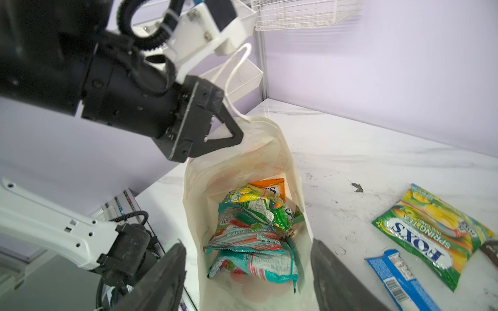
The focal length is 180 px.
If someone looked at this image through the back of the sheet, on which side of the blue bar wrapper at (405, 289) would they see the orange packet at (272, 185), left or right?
Right.

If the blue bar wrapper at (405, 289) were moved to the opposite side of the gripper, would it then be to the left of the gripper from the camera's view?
Yes.

